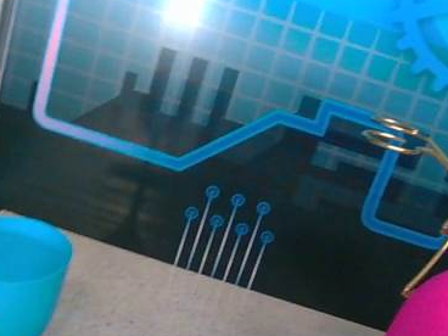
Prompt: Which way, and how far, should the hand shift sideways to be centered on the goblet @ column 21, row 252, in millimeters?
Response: 157 millimeters to the left.

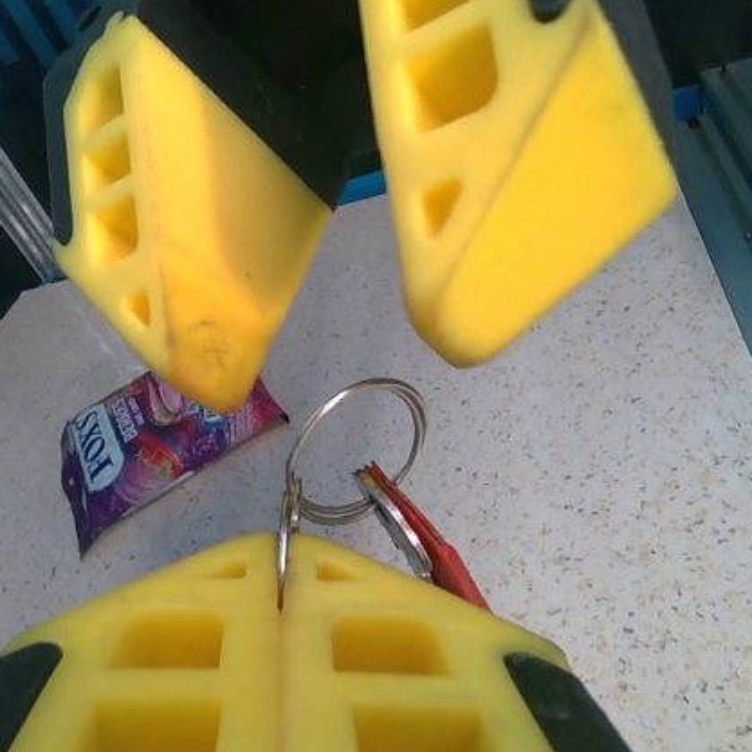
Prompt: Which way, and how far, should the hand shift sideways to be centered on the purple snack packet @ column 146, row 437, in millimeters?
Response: 92 millimeters to the left.

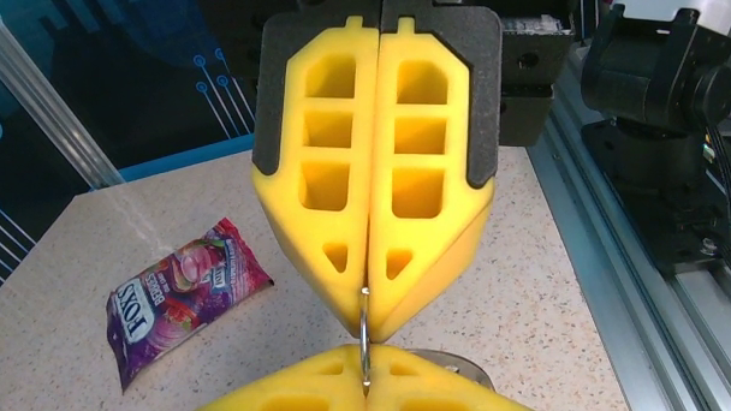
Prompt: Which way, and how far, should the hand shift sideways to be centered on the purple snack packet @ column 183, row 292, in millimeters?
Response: 177 millimeters to the left.

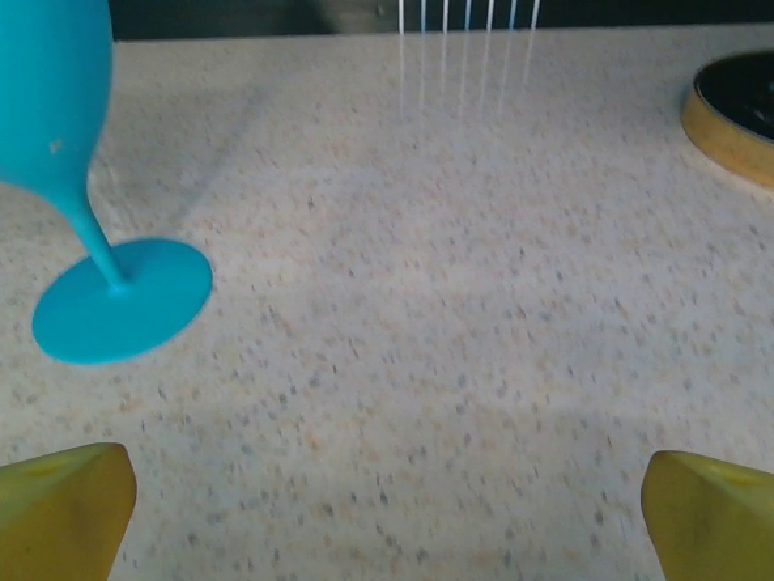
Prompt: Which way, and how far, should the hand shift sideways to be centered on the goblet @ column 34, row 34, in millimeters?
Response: 88 millimeters to the left.

